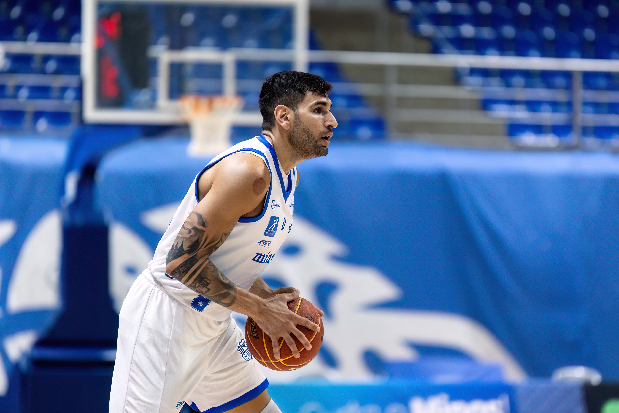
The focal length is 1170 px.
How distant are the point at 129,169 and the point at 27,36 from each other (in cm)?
781

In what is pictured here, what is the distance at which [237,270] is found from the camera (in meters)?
5.02

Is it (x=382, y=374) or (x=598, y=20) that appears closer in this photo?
(x=382, y=374)

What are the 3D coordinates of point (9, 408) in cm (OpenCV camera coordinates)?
(-307, 206, 1200)

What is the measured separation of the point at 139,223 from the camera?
39.1 ft

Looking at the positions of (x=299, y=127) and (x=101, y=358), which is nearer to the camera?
(x=299, y=127)

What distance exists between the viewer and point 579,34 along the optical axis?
21828mm

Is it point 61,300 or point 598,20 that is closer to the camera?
point 61,300

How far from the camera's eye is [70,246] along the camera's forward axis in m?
11.1

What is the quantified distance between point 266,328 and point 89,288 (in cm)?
626

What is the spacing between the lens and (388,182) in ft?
40.7

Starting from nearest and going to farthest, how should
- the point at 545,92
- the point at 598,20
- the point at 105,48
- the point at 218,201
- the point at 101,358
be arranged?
the point at 218,201 → the point at 101,358 → the point at 105,48 → the point at 545,92 → the point at 598,20

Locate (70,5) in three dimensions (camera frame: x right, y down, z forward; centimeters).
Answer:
(-404, -339, 1975)

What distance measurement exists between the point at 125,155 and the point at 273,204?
322 inches

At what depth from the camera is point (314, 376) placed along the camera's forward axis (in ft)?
38.1

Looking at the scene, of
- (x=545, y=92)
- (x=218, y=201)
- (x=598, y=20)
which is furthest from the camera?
(x=598, y=20)

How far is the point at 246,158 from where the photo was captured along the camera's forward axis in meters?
4.60

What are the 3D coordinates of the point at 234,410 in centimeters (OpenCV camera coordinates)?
(-35, 96, 550)

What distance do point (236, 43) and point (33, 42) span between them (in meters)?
5.64

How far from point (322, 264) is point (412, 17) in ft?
35.5

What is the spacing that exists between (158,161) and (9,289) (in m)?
2.04

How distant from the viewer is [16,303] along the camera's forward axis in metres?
12.1

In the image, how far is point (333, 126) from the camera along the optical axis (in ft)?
16.0
